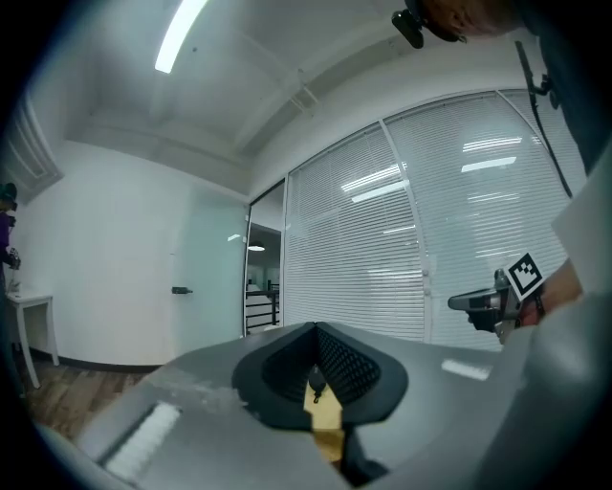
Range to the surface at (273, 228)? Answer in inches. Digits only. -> 100.7
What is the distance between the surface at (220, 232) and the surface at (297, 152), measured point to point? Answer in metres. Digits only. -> 1.372
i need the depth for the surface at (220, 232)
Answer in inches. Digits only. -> 67.4
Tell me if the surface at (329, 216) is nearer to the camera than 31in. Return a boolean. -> false
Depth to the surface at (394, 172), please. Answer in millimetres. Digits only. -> 800
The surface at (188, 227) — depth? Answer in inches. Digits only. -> 56.2
